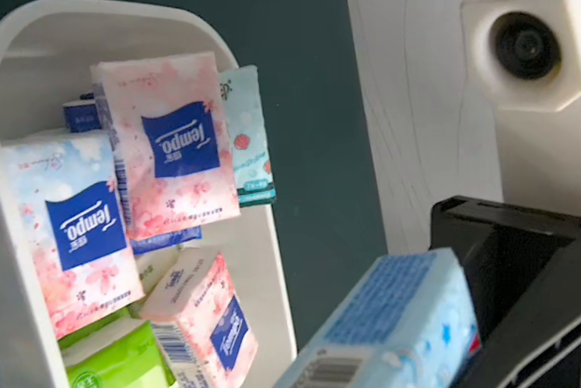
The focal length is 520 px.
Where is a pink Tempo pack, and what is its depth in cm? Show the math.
Location: (194, 312)
Edge pixels: (171, 269), (238, 386)
Size in the image = √((238 - 171)² + (386 - 269)²) = 135 px
Actual size ≈ 7.3 cm
Distance = focal length × actual size / size in the image = 520 × 7.3 / 135 = 28.1 cm
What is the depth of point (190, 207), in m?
0.238
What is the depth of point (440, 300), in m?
0.123
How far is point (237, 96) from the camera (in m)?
0.282
